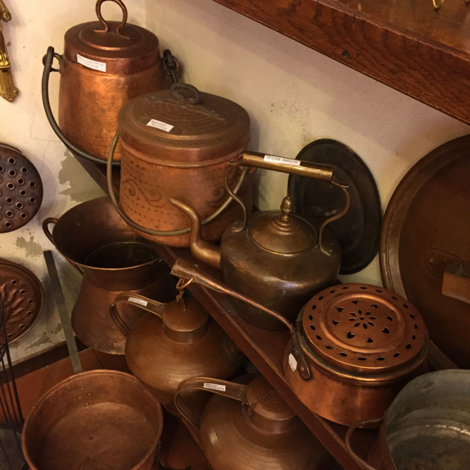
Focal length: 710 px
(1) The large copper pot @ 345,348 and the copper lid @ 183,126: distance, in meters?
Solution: 0.521m.
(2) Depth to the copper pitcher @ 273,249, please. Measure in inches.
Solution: 46.2in.
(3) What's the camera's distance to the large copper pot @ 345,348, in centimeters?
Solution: 102.6cm.
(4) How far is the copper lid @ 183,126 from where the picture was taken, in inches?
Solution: 51.3in.
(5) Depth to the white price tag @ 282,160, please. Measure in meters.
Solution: 1.148m.
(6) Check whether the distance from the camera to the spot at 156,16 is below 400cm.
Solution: Yes.
